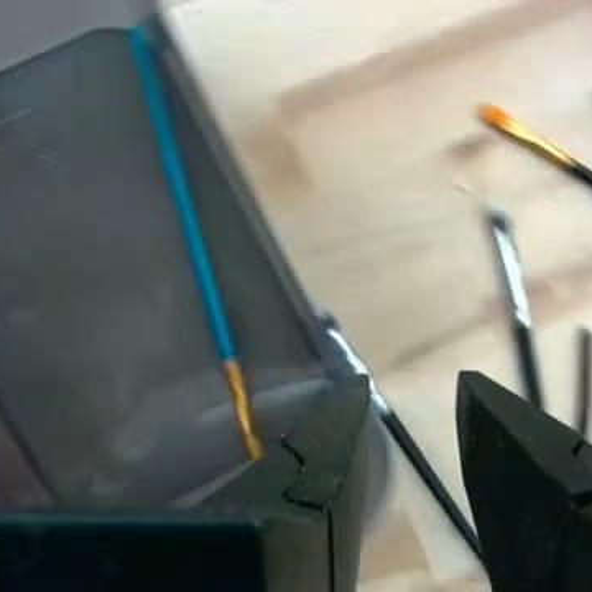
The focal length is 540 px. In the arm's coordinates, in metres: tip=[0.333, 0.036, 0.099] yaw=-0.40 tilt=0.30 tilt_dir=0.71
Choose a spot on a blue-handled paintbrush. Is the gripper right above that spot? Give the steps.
Blue-handled paintbrush: pixel (188, 231)
Going straight down, the gripper lands at: (353, 324)
Offset right in the picture ≈ -0.065 m
Offset up in the picture ≈ 0.039 m
Picture right, in the arm's axes = (cos(yaw), sin(yaw)) = (cos(-0.40), sin(-0.40)) = (0.921, -0.389)
Picture up, in the arm's axes = (-sin(yaw), cos(yaw)) = (0.389, 0.921)
Move = offset right * picture right + offset up * picture up = -0.065 * (0.921, -0.389) + 0.039 * (0.389, 0.921) = (-0.045, 0.061) m
Target = tip + move = (0.333, 0.036) + (-0.045, 0.061) = (0.288, 0.097) m
Distance to move = sqrt((-0.045)^2 + 0.061^2) = 0.076 m
Lined up (within 0.02 m)? 0.076 >= 0.02, so no
